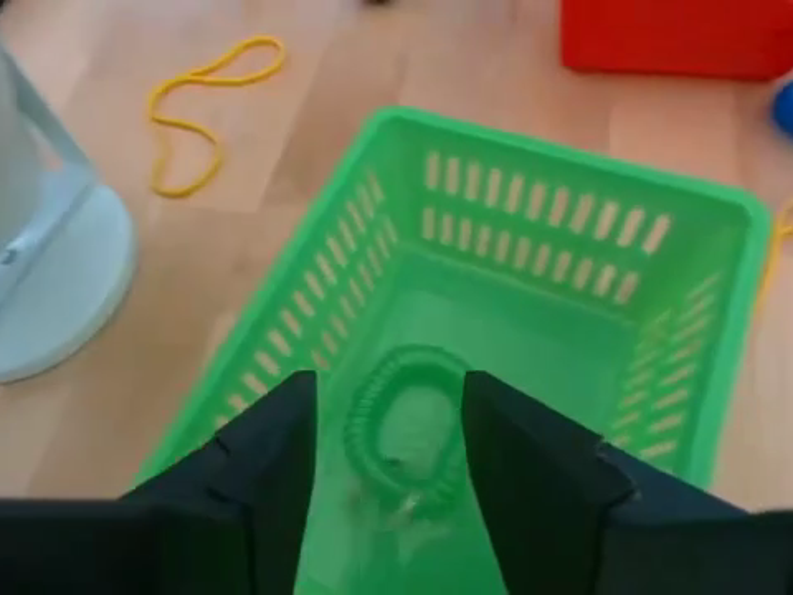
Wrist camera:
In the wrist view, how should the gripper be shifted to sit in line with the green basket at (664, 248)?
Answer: 8.5 centimeters to the right, 1.7 centimeters up
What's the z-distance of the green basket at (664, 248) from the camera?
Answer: ~15.5 centimeters
